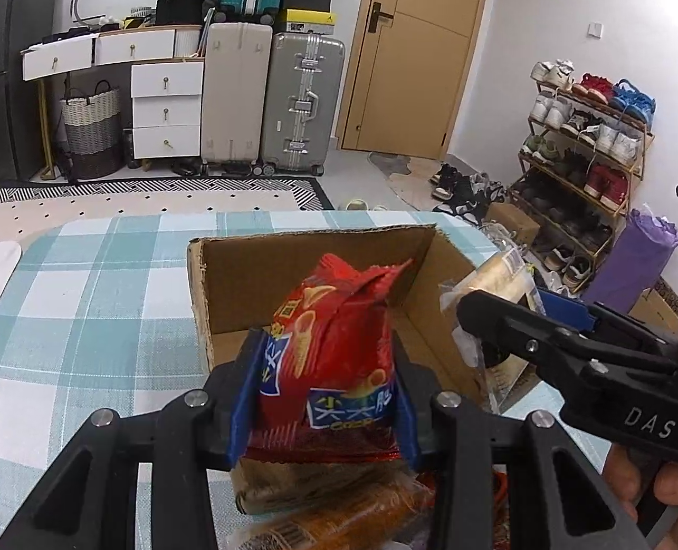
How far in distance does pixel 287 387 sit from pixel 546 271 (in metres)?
2.14

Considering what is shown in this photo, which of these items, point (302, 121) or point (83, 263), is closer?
point (83, 263)

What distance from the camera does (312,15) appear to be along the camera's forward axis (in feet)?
5.12

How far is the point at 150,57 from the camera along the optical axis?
126.1 cm

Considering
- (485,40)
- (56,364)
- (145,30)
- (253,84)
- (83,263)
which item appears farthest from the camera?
(485,40)

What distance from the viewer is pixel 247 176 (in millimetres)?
1959

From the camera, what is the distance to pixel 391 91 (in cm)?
250.9

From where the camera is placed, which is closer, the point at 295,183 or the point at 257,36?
the point at 257,36

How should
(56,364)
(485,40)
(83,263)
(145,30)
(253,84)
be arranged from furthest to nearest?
(485,40) > (253,84) > (145,30) > (83,263) > (56,364)

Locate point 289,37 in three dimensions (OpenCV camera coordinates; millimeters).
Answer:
(-271, -1370, 1497)

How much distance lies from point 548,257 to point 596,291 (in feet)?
1.42

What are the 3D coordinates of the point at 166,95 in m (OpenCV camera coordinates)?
(-0.981, -1.021, 1.467)

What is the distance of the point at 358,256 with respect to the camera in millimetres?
323

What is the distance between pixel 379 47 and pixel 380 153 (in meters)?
1.00

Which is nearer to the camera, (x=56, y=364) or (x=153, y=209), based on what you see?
(x=56, y=364)

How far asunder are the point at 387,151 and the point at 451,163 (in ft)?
2.43

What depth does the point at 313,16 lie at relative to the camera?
1565 millimetres

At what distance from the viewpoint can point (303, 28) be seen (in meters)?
1.61

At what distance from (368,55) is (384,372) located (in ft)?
9.23

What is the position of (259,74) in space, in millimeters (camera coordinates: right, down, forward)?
(-454, -1162, 1591)

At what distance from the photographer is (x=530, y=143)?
1.88 metres

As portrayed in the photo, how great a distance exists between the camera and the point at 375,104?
255.0cm

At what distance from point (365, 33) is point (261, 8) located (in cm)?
103.6
